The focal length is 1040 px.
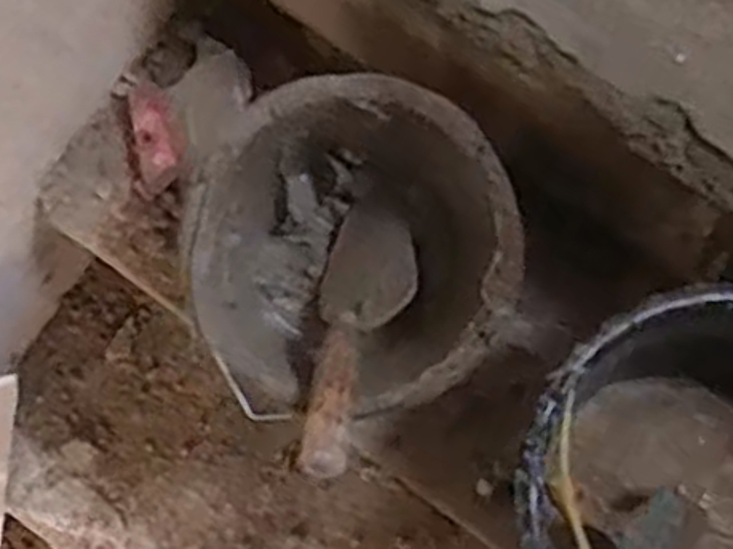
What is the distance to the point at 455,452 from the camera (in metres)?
0.94

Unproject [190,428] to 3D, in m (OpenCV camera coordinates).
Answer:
(-0.198, 0.173, 1.163)

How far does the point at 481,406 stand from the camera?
93.8 cm

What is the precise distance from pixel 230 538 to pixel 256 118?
21.28 inches

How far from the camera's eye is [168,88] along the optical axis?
0.97 m

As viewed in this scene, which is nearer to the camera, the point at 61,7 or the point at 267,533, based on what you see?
the point at 61,7

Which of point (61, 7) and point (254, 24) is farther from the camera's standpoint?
point (254, 24)

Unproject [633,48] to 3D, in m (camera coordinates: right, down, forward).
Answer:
(0.185, -0.157, 0.727)

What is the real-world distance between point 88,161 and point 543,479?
0.53m

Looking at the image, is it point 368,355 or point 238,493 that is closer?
point 368,355

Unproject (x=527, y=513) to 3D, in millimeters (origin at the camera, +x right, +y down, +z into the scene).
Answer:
(110, 163, 712)

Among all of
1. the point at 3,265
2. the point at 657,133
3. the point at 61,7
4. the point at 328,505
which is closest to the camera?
the point at 657,133

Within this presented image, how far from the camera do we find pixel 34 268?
107.9 centimetres

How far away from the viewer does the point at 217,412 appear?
116.4 cm

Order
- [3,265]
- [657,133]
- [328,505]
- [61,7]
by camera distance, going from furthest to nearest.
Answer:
[328,505]
[3,265]
[61,7]
[657,133]

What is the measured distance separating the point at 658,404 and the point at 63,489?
2.172 feet

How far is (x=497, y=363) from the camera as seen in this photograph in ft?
3.07

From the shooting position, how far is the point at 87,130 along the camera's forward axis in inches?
38.45

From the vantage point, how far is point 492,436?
937mm

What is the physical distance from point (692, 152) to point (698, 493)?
11.63 inches

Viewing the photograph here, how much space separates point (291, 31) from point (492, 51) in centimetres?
34.2

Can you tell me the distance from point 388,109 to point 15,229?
40.6cm

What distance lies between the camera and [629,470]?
866 millimetres
